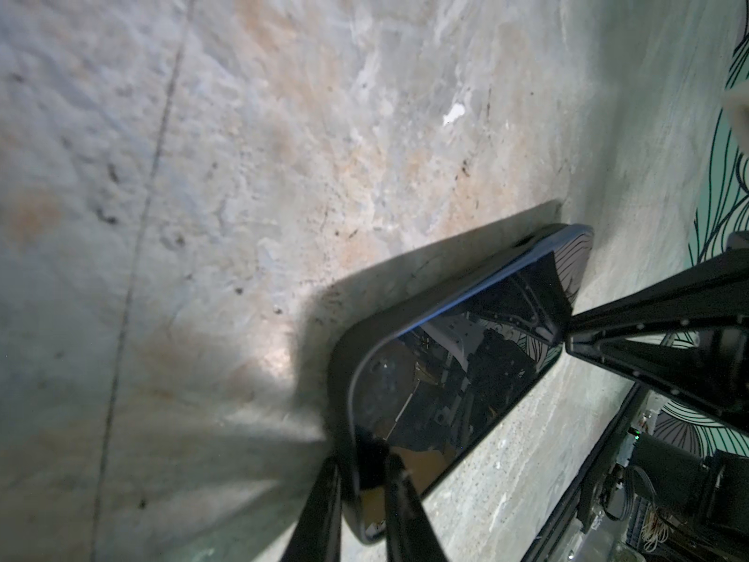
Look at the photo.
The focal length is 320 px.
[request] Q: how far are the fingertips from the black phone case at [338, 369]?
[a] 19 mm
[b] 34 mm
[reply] [b] 34 mm
